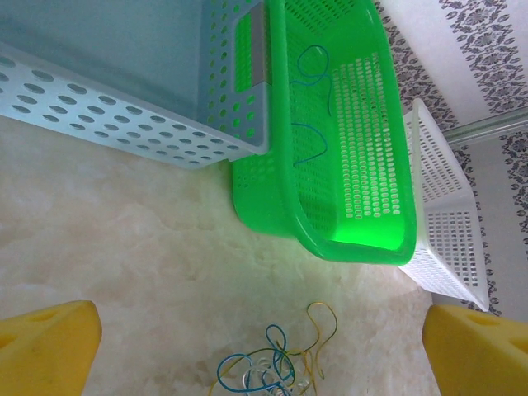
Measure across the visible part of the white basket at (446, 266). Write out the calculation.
Real span ≈ 32.8 cm
Edge pixels: (427, 109), (445, 294)
Span in the image = √((445 − 427)² + (294 − 109)²) = 186 px
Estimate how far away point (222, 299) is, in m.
0.29
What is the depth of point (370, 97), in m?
0.47
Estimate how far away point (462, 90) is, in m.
0.65
